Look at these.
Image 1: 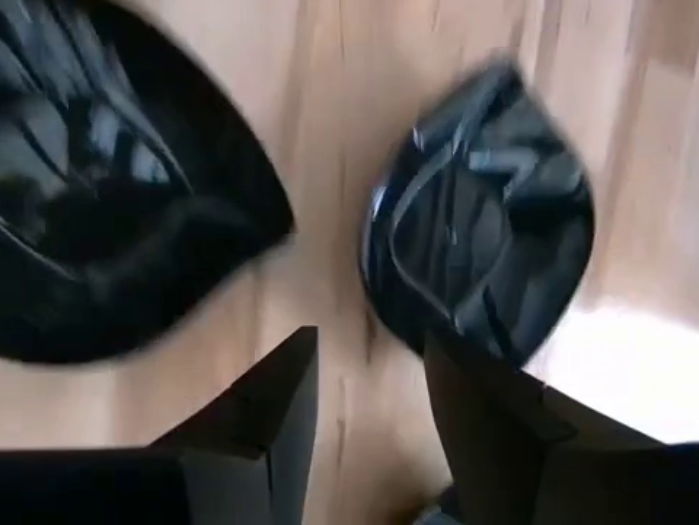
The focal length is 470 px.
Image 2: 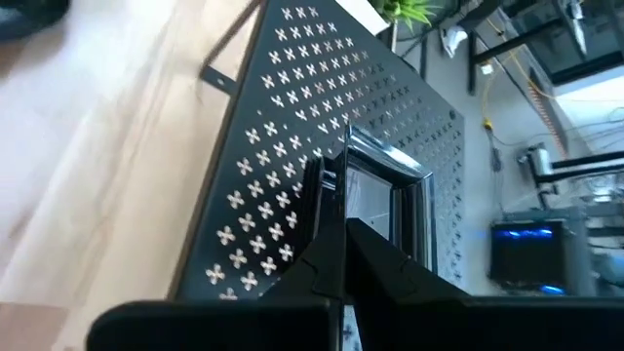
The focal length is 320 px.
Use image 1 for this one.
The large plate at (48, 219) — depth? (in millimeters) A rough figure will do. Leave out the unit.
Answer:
113
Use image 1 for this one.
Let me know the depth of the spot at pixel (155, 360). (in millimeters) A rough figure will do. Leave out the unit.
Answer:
143
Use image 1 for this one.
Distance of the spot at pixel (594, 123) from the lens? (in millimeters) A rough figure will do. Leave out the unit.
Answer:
204
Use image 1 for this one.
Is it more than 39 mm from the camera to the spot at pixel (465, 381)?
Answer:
Yes.
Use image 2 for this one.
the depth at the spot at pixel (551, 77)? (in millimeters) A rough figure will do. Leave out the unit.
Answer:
3896
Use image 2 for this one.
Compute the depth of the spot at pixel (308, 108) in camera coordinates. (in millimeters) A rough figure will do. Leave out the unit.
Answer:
177
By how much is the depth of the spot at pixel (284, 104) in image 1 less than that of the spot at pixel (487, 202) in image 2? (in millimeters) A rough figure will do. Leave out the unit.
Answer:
2324
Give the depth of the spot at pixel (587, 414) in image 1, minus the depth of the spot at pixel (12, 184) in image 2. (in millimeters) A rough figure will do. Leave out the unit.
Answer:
-127
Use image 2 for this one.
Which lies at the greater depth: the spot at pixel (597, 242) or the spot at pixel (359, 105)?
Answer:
spot at pixel (597, 242)
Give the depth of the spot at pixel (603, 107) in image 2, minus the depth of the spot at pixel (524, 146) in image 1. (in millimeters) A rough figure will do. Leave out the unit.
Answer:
3468
